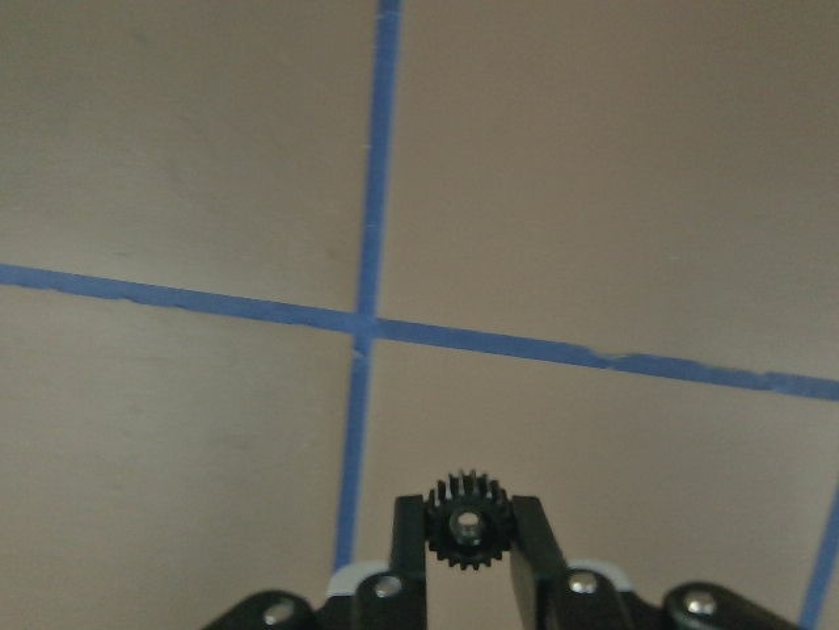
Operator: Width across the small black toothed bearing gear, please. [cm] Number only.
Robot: 2.0
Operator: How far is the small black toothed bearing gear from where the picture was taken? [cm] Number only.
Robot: 14.0
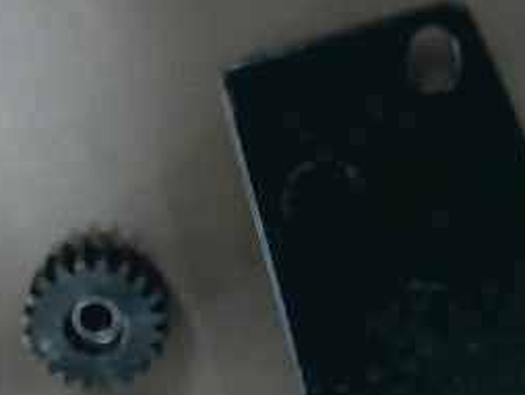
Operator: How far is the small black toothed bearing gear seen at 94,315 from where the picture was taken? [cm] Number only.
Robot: 14.5
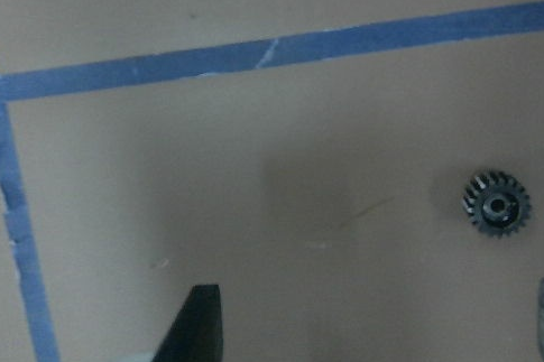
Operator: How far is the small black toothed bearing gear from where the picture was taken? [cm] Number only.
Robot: 18.4
